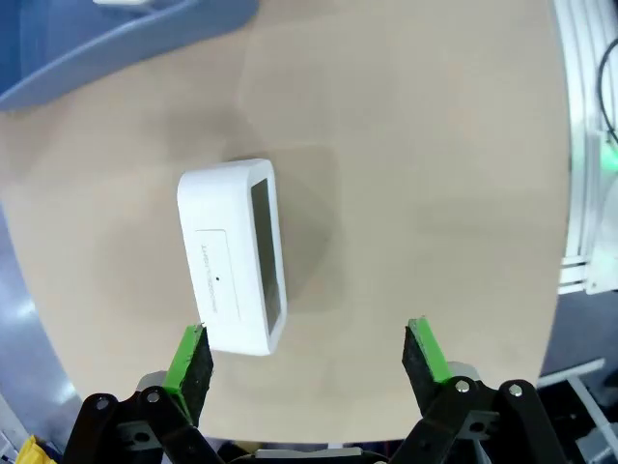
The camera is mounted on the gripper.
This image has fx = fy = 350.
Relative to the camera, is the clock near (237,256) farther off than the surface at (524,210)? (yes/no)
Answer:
no
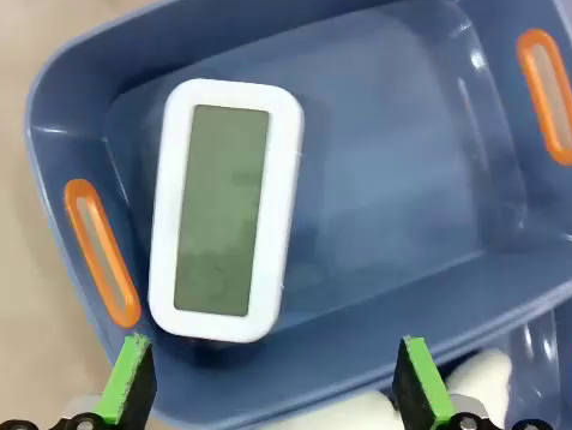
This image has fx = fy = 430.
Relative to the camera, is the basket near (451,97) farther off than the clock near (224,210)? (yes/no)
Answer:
yes
